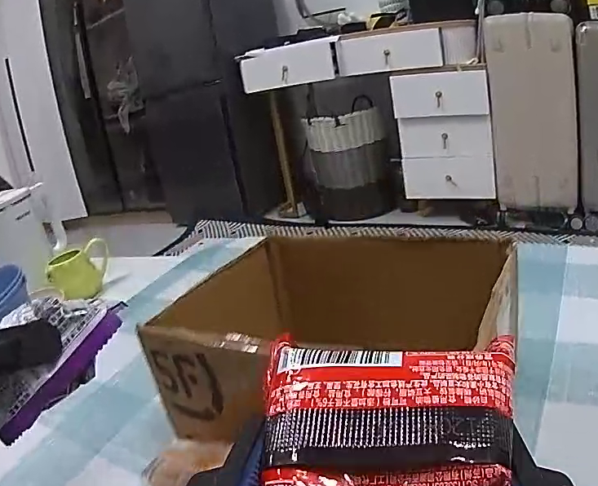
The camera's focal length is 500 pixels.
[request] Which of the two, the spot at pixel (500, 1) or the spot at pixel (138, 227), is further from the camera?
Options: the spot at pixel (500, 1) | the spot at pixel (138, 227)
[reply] the spot at pixel (138, 227)
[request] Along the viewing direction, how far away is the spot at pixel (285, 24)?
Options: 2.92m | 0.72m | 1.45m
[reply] 2.92m
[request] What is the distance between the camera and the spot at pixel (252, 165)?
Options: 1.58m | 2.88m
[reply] 2.88m
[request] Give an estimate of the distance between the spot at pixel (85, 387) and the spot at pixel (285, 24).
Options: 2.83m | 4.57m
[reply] 2.83m
